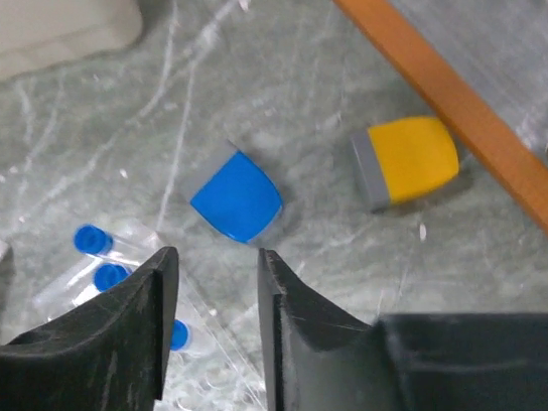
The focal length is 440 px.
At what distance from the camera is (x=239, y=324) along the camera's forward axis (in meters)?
0.256

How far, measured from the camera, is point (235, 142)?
0.278 m

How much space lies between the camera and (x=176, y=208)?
0.899 ft

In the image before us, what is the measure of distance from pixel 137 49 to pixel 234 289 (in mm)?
179

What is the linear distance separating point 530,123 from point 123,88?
25.1cm

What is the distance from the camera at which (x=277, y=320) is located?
3.73 inches

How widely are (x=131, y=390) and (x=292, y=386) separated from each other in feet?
0.124

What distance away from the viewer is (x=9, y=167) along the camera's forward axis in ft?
0.960

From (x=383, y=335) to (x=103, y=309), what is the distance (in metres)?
0.069

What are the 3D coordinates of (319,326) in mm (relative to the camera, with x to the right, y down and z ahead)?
(8, 22, 82)

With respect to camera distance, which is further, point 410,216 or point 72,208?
point 72,208

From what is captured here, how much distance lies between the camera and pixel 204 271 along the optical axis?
0.867 ft

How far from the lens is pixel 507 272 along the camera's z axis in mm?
248

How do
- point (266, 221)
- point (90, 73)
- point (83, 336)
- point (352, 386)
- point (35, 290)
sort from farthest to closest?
point (90, 73) > point (35, 290) > point (266, 221) > point (83, 336) > point (352, 386)

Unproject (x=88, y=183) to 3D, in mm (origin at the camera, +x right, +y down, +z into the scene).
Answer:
(-125, -15, 284)

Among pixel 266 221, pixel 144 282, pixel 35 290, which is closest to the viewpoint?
pixel 144 282

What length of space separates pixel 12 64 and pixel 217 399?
0.254 metres

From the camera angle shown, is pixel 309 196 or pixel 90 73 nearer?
pixel 309 196

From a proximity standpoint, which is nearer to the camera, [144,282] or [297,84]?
[144,282]

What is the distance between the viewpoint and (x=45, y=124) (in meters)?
0.295

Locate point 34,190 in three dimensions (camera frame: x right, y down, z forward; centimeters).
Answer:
(-16.5, -1.0, 28.7)

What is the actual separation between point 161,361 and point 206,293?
0.133 meters

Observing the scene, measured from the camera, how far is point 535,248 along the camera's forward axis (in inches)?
9.80
